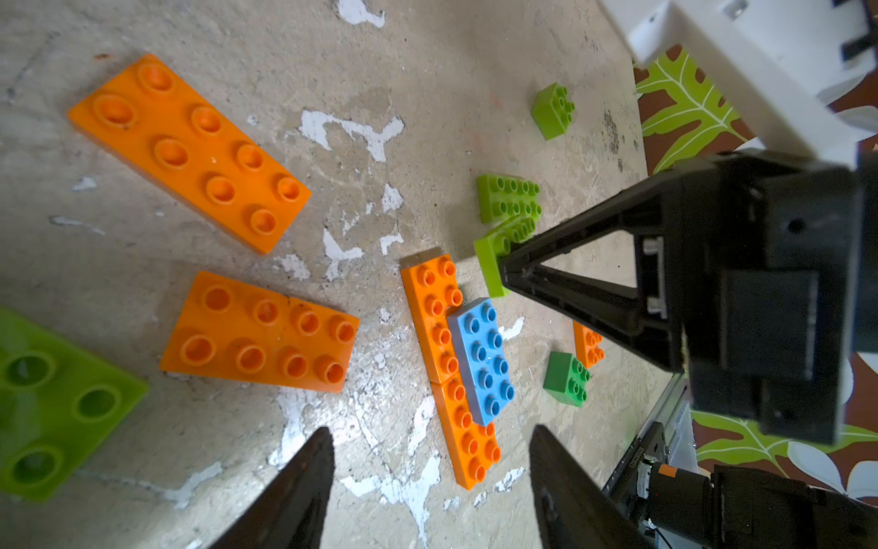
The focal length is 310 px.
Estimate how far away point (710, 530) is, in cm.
30.8
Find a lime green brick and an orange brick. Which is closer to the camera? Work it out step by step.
Lime green brick: at (553, 111), depth: about 27.0 cm
Orange brick: at (147, 117), depth: about 9.9 cm
Comparison: 9.9 < 27.0
Closer: orange brick
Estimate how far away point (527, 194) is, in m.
0.247
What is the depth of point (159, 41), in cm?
11.0
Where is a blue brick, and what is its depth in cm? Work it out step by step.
Pixel: (477, 338)
Opposite edges: (468, 304), (496, 415)
Size in pixels = sqrt((496 - 468)^2 + (415 - 304)^2) = 114 px
Physical size: about 6.6 cm
Depth = focal length * physical size / size in pixels = 310 * 6.6 / 114 = 17.9 cm
